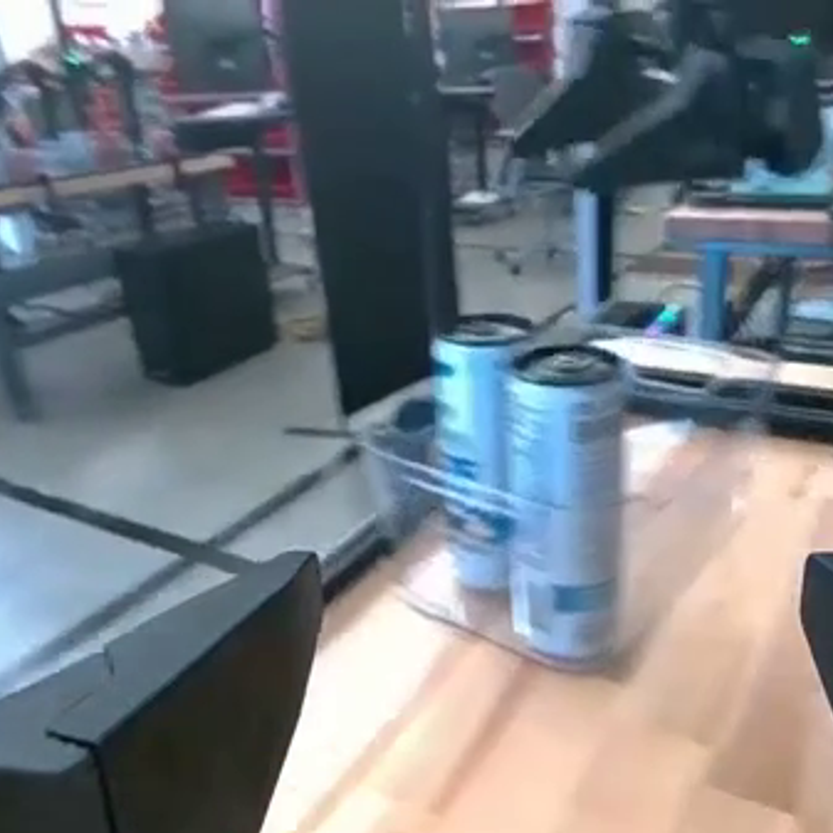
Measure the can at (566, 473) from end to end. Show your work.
Actual size: about 15.9 cm
Edges: (562, 660), (570, 347)
Size in the image = sqrt((570 - 562)^2 + (660 - 347)^2) = 313 px
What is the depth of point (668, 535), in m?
0.536
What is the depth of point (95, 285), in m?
3.557
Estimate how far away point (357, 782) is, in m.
0.362
